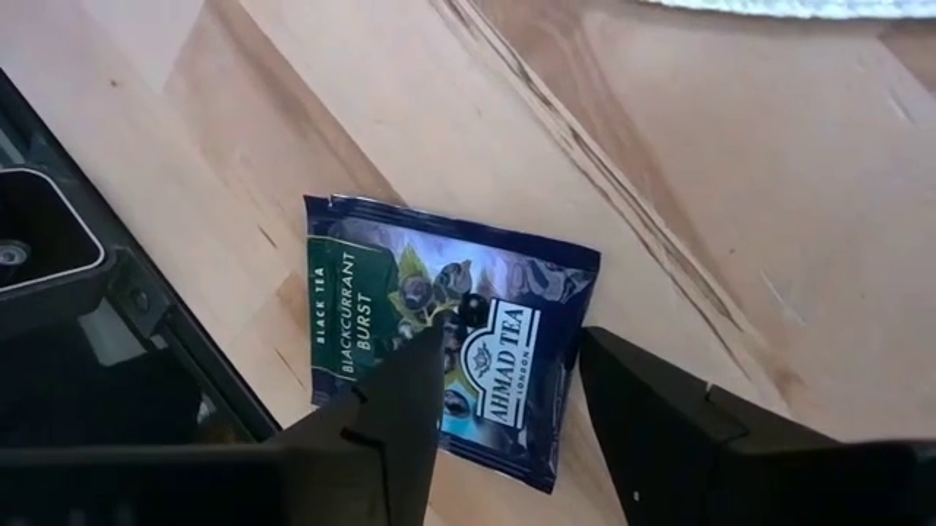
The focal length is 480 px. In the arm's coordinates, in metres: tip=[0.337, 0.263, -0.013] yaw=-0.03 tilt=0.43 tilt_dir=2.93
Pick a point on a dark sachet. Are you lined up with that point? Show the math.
Dark sachet: pixel (414, 269)
Where the gripper would land: (523, 344)
Gap right in the image ≈ -0.023 m
Gap up in the image ≈ 0.016 m
Image right, in the arm's axes = (cos(yaw), sin(yaw)) = (cos(-0.03), sin(-0.03)) = (1.000, -0.030)
Image up, in the arm's axes = (-sin(yaw), cos(yaw)) = (0.030, 1.000)
Move = gap right × image right + gap up × image up = -0.023 × (1.000, -0.030) + 0.016 × (0.030, 1.000) = (-0.023, 0.017) m
Goal = tip + move = (0.337, 0.263) + (-0.023, 0.017) = (0.314, 0.280) m
Length of the move = √((-0.023)² + 0.017²) = 0.029 m
Lined up (within 0.02 m)? 0.029 ≥ 0.02, so no
